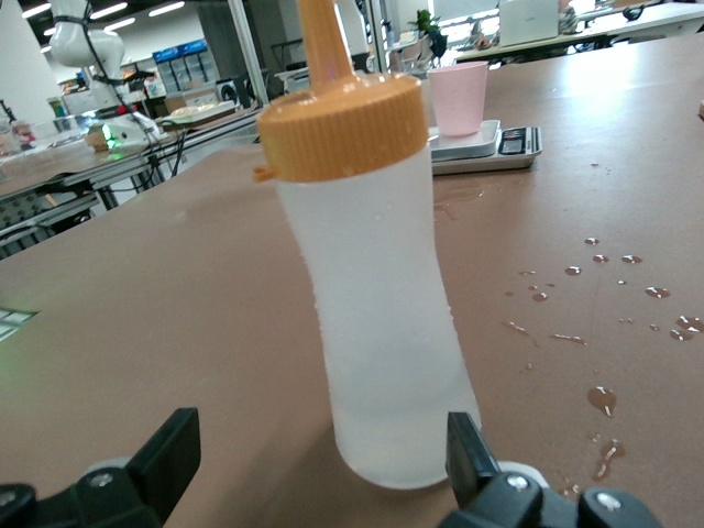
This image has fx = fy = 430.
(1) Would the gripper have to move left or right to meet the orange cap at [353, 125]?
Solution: right
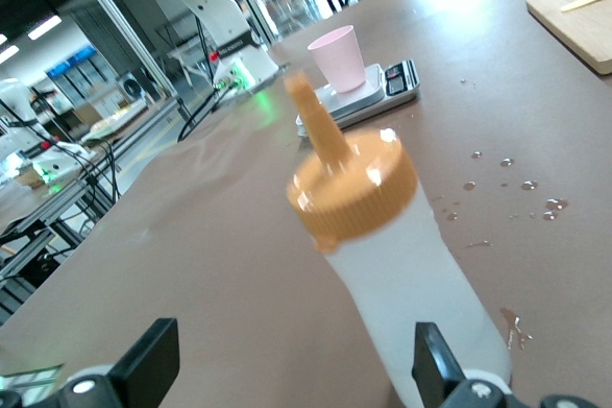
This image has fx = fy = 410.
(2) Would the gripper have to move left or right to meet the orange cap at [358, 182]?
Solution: right
